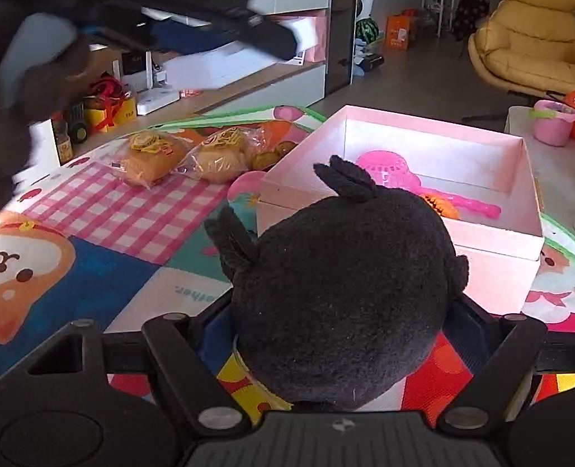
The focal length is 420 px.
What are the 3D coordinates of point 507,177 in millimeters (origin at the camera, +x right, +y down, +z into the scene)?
(227, -56, 385)

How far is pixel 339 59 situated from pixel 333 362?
2623mm

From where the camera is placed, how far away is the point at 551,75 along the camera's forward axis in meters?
1.471

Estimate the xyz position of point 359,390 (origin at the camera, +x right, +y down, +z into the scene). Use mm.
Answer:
(17, 41, 101)

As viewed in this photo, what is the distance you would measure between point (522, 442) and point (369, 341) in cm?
5.3

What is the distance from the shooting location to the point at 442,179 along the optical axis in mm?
419

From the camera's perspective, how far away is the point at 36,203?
38.5 cm

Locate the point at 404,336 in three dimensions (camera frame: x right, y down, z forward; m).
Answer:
(0.029, 0.026, 0.100)

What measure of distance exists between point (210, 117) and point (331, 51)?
1.985 metres

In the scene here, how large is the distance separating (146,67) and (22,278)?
143.3 cm

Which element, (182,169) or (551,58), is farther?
(551,58)

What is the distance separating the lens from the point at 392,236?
10.8 cm

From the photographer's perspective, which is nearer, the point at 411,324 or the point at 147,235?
the point at 411,324

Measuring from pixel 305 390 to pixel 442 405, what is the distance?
0.145 m

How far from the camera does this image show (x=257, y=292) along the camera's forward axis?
4.24 inches

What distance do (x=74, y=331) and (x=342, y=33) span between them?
2.632m

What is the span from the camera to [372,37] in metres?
2.643

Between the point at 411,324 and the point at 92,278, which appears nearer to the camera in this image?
the point at 411,324

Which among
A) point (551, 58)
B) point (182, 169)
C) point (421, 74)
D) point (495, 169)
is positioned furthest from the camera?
point (421, 74)

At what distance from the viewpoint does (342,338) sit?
0.323 feet

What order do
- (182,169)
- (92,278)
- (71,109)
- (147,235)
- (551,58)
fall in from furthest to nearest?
(551,58), (71,109), (182,169), (147,235), (92,278)

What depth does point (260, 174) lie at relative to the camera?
0.367 meters

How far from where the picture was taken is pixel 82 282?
29.9 cm
